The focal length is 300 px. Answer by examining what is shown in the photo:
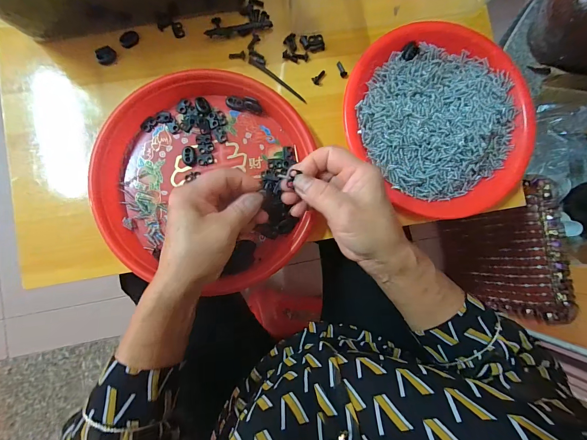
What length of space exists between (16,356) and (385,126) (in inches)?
41.32

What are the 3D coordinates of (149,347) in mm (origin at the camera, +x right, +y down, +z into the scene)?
(-116, 102, 237)

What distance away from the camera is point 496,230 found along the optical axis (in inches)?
28.21

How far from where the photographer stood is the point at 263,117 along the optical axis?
1.146ft

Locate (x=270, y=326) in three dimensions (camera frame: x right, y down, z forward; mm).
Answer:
(-45, 209, 585)

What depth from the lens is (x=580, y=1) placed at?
27.01 inches

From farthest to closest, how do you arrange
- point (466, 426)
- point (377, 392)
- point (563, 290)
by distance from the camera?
point (563, 290), point (377, 392), point (466, 426)

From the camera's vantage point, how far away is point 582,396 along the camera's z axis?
2.019ft

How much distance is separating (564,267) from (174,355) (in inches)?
29.55

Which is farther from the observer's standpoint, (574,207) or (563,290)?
(574,207)

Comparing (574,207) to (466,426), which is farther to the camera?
(574,207)

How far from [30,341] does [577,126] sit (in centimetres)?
153.4

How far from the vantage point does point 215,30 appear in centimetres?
35.1

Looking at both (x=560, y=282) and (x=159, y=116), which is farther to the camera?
(x=560, y=282)

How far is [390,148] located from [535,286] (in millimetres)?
576

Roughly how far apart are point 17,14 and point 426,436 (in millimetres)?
517

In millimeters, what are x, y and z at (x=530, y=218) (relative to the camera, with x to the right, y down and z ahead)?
(520, -4, 655)

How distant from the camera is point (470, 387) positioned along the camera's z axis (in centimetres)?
21.8

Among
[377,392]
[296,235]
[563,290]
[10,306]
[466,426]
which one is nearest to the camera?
[466,426]

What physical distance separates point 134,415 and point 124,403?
1.3 cm

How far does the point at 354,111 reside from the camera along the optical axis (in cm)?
33.9

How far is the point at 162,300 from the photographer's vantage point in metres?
0.231

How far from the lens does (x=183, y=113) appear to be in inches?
13.41
